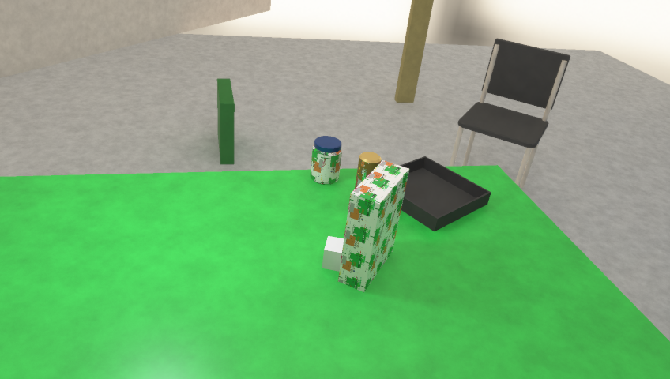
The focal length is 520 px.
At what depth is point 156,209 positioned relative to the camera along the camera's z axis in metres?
1.189

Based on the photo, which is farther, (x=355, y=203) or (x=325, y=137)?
(x=325, y=137)

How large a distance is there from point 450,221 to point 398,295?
1.022ft

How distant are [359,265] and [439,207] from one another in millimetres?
401

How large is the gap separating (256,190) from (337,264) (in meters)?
0.347

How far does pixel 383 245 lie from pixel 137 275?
48.5 centimetres

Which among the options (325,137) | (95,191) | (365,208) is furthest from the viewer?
(325,137)

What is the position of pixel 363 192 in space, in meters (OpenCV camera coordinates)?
(0.052, 0.005, 0.943)

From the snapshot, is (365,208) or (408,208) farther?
(408,208)

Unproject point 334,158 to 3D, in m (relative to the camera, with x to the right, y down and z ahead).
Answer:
(-0.001, -0.079, 1.319)

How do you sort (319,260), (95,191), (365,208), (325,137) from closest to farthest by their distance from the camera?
(365,208)
(319,260)
(95,191)
(325,137)

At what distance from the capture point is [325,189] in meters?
1.343

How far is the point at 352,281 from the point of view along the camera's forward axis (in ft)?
3.368

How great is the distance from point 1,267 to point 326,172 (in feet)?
2.392

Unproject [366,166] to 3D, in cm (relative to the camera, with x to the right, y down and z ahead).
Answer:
(7.3, -5.5, 122.0)

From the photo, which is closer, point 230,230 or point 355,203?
point 355,203

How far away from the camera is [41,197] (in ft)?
3.883

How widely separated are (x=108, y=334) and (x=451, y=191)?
90.0 cm

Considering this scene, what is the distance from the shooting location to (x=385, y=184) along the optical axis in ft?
3.198

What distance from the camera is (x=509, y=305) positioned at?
3.410ft

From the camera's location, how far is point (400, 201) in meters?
1.057

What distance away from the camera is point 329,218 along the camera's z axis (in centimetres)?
123.2

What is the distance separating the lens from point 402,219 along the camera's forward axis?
1.259 m
